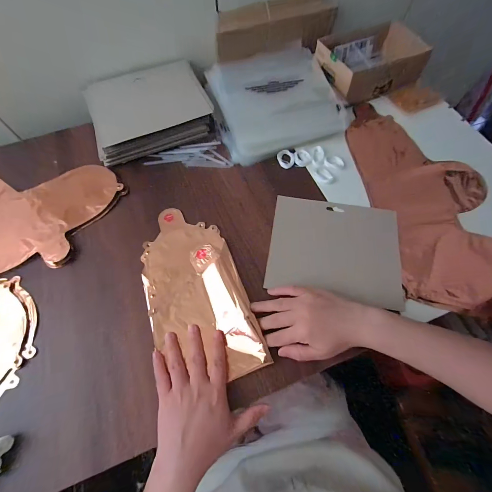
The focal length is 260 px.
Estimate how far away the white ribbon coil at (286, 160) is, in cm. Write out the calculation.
Edge pixels: (285, 149), (285, 169)
True span ≈ 3.6 cm
Apparent span = 169 - 149 = 20 px
Distance = focal length × true span / apparent span = 260 × 3.6 / 20 = 46.8 cm
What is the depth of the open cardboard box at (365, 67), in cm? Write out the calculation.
Edge pixels: (325, 73), (431, 47)
True span ≈ 22.1 cm
Apparent span = √((431 - 325)² + (73 - 47)²) = 109 px
Distance = focal length × true span / apparent span = 260 × 22.1 / 109 = 52.7 cm
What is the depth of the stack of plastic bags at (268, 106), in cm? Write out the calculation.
Edge pixels: (223, 140), (339, 99)
True span ≈ 24.1 cm
Apparent span = √((339 - 223)² + (140 - 99)²) = 123 px
Distance = focal length × true span / apparent span = 260 × 24.1 / 123 = 50.9 cm
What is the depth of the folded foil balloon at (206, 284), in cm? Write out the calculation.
Edge pixels: (164, 210), (230, 381)
True span ≈ 26.3 cm
Apparent span = √((230 - 164)² + (381 - 210)²) = 183 px
Distance = focal length × true span / apparent span = 260 × 26.3 / 183 = 37.4 cm
